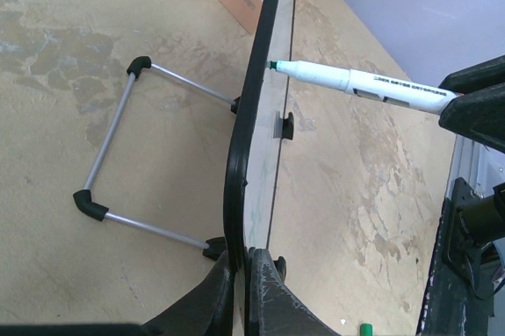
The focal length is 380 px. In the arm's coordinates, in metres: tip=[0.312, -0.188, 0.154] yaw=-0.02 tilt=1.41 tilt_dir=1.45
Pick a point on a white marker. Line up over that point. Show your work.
White marker: at (379, 88)
Going straight down, the gripper lands at: (138, 326)
Offset right in the image ≈ 0.025 m
Offset up in the image ≈ 0.059 m
Image right, in the arm's axes = (cos(yaw), sin(yaw)) = (cos(-0.02), sin(-0.02)) = (1.000, -0.020)
Image up, in the arm's axes = (-sin(yaw), cos(yaw)) = (0.020, 1.000)
Move = offset right × image right + offset up × image up = 0.025 × (1.000, -0.020) + 0.059 × (0.020, 1.000) = (0.026, 0.058) m
Target = tip + move = (0.312, -0.188) + (0.026, 0.058) = (0.338, -0.130) m
Length of the move = √(0.026² + 0.058²) = 0.064 m
Lined up before the move (within 0.02 m)? 0.064 ≥ 0.02, so no
